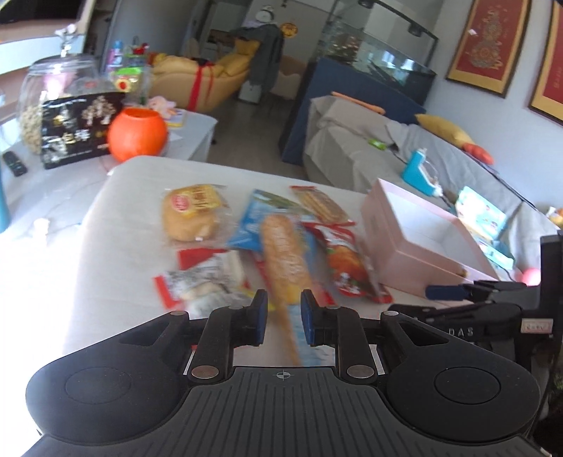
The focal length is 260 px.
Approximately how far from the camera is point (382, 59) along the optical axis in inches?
66.62

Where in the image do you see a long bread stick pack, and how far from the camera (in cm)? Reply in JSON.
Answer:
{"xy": [283, 253], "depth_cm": 22.5}

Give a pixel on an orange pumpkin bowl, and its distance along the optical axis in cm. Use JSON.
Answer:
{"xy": [137, 134], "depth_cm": 49.0}

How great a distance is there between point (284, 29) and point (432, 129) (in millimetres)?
4483

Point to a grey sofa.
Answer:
(405, 151)

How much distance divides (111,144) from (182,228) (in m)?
0.44

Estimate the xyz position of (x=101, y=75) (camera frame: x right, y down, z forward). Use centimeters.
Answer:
(-48.1, -41.4, 48.0)

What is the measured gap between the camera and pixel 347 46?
5.381 ft

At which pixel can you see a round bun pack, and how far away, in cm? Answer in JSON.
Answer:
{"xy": [192, 213], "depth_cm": 24.6}

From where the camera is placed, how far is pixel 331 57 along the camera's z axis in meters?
1.69

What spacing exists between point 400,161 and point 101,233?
157.9 centimetres

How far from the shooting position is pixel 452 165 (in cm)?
125.4

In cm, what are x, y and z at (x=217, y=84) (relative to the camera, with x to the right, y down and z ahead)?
(-44.8, -100.5, 155.8)

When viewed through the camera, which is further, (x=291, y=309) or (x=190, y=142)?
(x=190, y=142)

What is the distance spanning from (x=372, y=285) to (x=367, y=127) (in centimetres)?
166.2

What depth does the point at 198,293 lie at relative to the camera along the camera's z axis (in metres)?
0.19

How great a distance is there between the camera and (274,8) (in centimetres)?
388.8

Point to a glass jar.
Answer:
[46, 91]

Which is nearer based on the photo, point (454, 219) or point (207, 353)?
point (207, 353)

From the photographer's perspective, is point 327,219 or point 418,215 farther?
point 418,215

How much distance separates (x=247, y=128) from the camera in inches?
99.96

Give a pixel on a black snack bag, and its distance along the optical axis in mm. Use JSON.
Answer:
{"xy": [77, 127], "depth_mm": 451}

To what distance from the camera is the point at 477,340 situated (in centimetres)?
14.7
